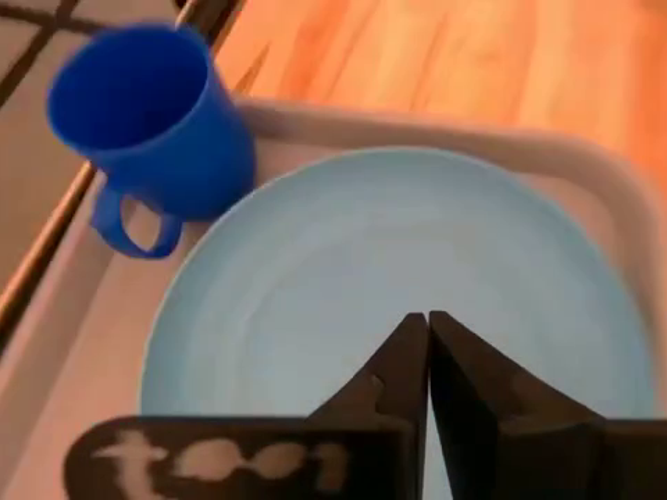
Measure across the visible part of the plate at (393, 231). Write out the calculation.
Real span ≈ 25.5 cm
Opposite edges: (175, 280), (621, 283)
Span in the image = √((621 - 175)² + (283 - 280)²) = 446 px
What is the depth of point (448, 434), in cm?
8.2
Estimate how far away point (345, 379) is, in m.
0.257
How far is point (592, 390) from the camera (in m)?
0.237
